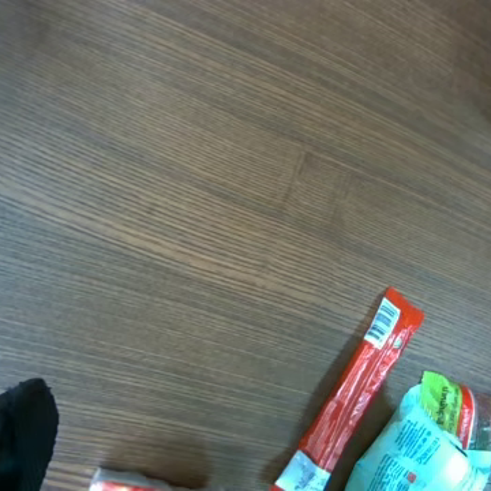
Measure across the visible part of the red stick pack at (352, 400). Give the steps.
True size ≈ 2.6 cm
Edges: (334, 390), (366, 409)
Size in the image = √((366 − 334)² + (409 − 390)²) = 37 px
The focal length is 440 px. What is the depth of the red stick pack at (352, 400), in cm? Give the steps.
Depth = focal length × true size / size in the image = 440 × 2.6 / 37 = 30.9 cm
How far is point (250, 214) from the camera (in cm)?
27.7
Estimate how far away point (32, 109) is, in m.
0.24
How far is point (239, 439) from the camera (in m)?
0.27
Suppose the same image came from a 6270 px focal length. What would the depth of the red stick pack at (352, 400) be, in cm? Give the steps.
Depth = focal length × true size / size in the image = 6270 × 2.6 / 37 = 440.6 cm
